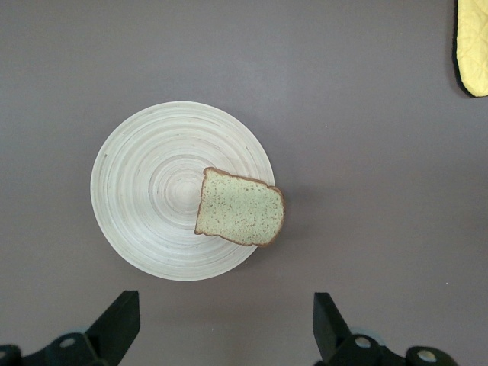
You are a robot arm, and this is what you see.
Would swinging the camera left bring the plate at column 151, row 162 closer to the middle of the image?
Yes.
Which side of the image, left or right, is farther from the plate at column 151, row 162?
Right.
